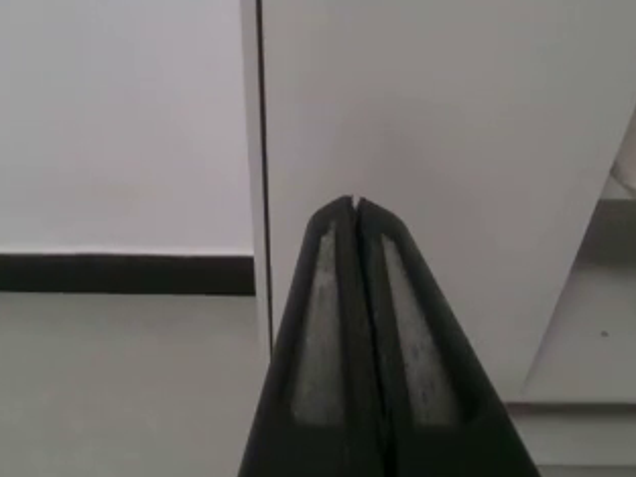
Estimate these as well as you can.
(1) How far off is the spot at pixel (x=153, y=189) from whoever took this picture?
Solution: 90.5 cm.
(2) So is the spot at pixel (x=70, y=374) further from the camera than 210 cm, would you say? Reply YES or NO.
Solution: NO.
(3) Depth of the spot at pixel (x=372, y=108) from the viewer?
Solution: 48.0 cm.
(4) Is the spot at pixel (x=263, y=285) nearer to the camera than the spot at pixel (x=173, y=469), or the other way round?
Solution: The spot at pixel (x=263, y=285).
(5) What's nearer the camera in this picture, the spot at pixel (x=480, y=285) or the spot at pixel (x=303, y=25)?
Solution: The spot at pixel (x=303, y=25).
